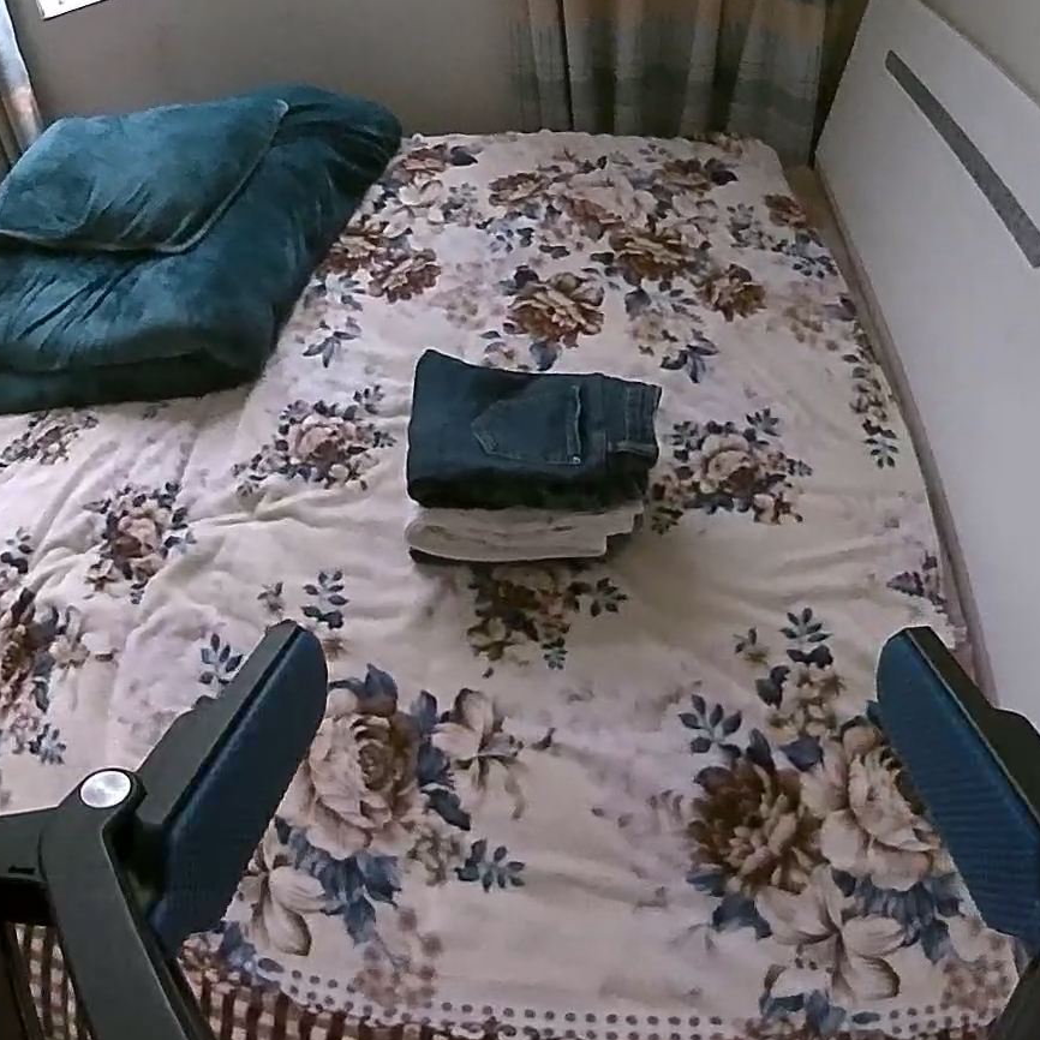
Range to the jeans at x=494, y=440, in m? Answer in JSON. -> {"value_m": 0.798}
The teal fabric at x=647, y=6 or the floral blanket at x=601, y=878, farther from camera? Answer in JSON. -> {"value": "teal fabric"}
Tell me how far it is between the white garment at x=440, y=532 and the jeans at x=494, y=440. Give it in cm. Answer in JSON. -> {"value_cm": 12.4}
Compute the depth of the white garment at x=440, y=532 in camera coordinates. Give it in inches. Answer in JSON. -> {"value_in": 32.0}
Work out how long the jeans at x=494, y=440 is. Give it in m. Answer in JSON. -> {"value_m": 0.277}
